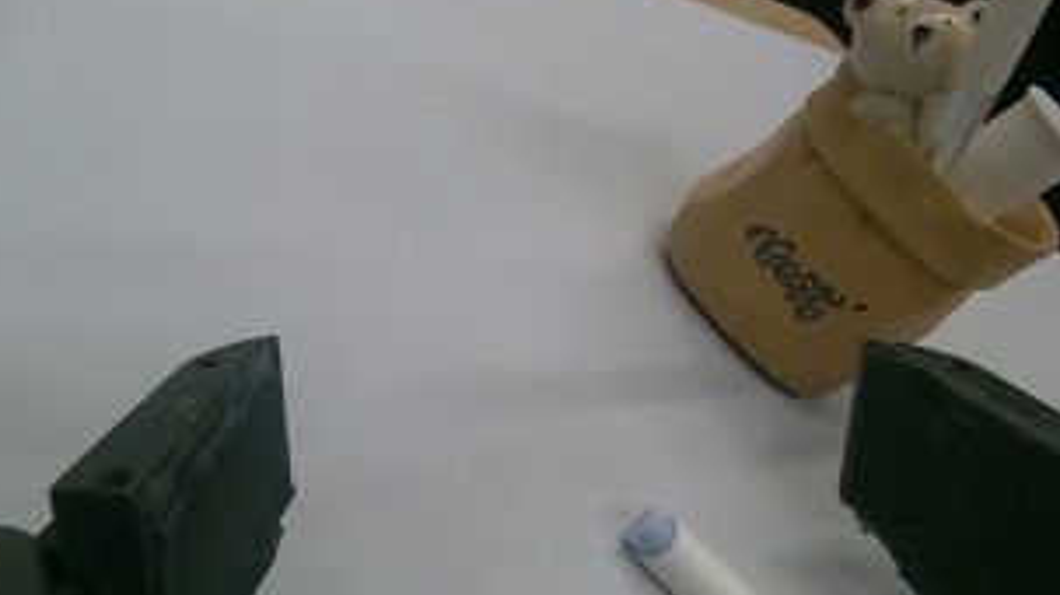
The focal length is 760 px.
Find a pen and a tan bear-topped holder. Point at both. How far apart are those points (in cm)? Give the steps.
Pen: at (998, 29), depth: about 17.0 cm
Tan bear-topped holder: at (830, 250), depth: about 21.1 cm
Offset across the image: about 4.8 cm
Depth offset = 21.1 - 17.0 = 4.1 cm
Total distance = sqrt(offset across the image^2 + depth offset^2) = sqrt(4.8^2 + 4.1^2) = 6.3 cm
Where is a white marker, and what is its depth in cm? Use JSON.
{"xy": [694, 572], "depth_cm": 16.7}
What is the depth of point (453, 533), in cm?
15.5
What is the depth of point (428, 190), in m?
0.216
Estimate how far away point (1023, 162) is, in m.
0.198
